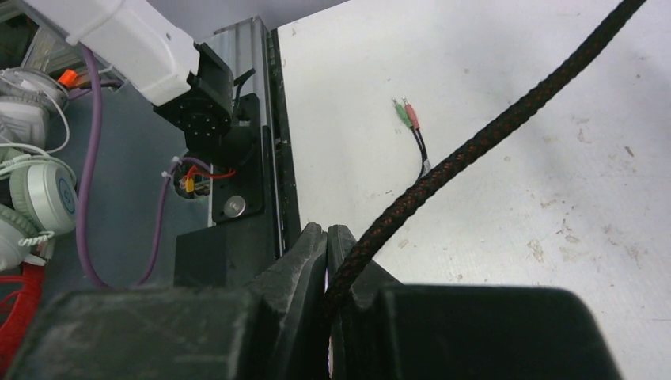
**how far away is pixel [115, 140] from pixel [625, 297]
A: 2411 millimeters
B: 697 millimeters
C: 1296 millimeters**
B

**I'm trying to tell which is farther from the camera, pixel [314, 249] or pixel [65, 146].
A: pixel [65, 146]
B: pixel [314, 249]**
A

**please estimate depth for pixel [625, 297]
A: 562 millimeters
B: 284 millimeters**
B

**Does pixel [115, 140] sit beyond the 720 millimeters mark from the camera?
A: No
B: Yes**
A

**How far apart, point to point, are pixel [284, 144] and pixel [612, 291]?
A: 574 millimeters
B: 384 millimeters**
B

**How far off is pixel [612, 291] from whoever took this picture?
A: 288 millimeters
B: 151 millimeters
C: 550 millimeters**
A

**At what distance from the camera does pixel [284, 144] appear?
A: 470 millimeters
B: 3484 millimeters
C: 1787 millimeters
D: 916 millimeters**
A

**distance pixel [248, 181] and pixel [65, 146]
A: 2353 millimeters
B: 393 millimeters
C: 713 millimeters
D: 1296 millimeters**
B

